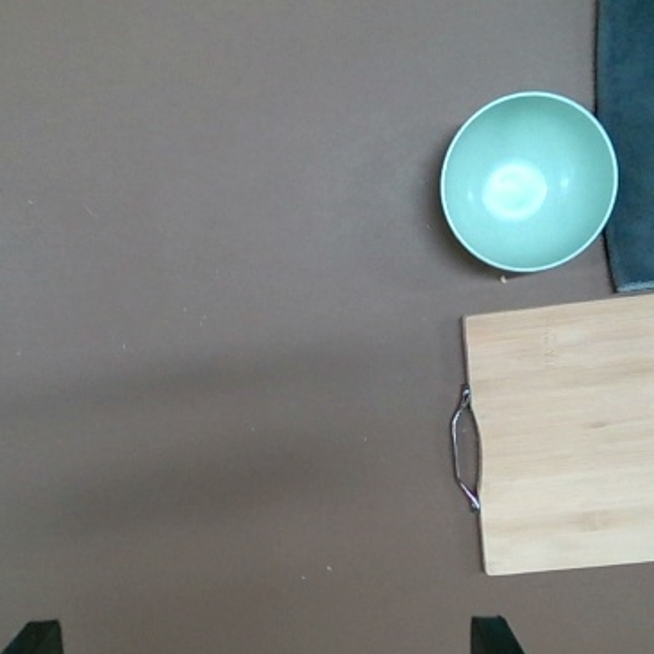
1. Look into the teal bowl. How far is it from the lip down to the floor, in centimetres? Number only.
4.1
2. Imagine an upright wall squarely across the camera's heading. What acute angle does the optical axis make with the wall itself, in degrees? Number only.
6
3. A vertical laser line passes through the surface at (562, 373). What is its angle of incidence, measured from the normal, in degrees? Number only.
0
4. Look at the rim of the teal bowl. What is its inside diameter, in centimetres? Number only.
12.4
